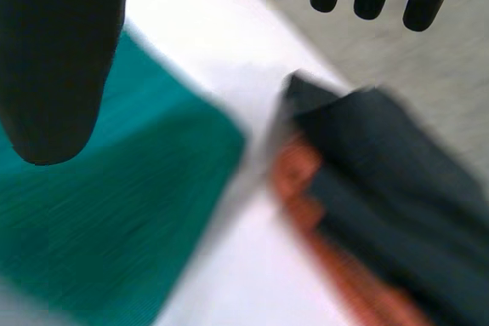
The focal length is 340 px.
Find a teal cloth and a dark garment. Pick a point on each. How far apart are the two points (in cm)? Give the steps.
Teal cloth: at (99, 230), depth ~ 17.4 cm
Dark garment: at (412, 214), depth ~ 22.6 cm
Offset across the image ~ 18.7 cm
Depth offset = 22.6 - 17.4 = 5.2 cm
Distance = sqrt(offset across the image**2 + depth offset**2) = sqrt(18.7**2 + 5.2**2) = 19.4 cm
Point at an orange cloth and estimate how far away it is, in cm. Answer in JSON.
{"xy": [380, 306], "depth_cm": 23.7}
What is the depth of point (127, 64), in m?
0.260
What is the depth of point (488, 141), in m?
0.574
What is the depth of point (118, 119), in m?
0.222
